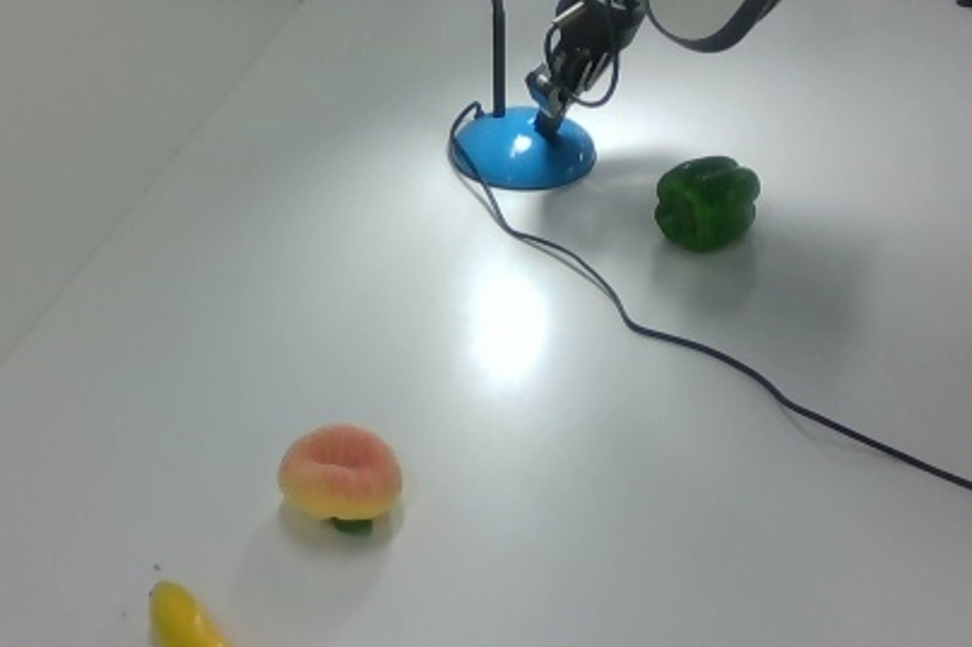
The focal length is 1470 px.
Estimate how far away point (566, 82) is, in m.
1.327
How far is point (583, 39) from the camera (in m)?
1.271
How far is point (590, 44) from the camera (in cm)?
127.2
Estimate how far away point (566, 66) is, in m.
1.293
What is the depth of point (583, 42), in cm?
127.3
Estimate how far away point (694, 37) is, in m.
1.101
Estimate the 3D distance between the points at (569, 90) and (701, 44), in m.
0.237
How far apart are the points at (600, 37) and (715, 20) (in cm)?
19.1
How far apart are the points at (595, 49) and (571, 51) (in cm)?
2.2
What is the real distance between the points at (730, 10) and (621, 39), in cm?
20.1
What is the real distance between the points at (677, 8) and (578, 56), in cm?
20.9
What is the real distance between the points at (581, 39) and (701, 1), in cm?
20.3
